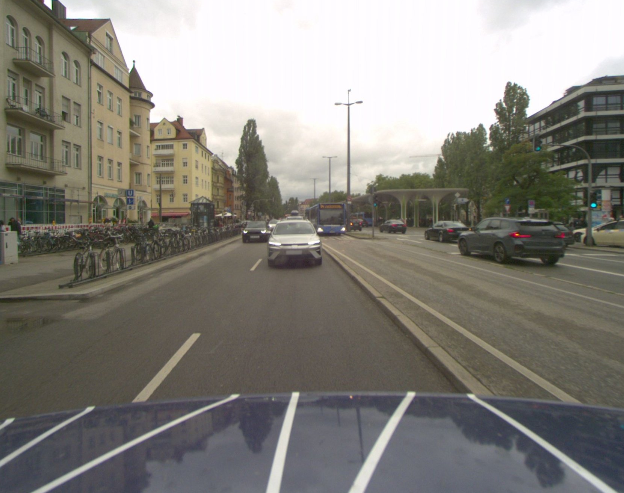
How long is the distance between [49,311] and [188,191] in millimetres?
64742

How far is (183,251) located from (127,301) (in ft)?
27.4

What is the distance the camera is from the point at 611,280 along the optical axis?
33.1 feet

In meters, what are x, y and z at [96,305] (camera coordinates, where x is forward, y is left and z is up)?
(6.98, 4.47, -1.20)

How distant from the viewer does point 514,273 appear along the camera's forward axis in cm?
1100

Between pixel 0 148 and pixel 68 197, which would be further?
pixel 68 197

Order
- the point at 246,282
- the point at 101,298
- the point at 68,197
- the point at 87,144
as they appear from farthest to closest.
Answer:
the point at 87,144 > the point at 68,197 > the point at 246,282 > the point at 101,298

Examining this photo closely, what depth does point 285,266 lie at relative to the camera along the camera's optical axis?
11998 millimetres

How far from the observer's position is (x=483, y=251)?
43.0ft

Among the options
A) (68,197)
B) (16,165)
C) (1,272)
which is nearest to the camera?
(1,272)

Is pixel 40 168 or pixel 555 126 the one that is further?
pixel 555 126

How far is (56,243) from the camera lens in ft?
51.3

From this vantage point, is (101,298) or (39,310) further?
(101,298)

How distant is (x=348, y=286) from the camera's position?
8.56 metres

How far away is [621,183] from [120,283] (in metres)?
67.8

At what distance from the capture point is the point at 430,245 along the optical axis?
2209 centimetres

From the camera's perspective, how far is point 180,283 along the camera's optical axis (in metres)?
9.25

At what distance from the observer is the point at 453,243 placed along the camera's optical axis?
24184mm

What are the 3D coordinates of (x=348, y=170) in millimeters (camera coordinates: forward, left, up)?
(37864, -4000, 8512)

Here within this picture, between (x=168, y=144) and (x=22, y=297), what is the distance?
229 feet

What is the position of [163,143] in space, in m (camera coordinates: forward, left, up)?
(66.67, 30.32, 20.95)

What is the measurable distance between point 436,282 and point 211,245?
49.7 ft

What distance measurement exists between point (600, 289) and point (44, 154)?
3530 cm
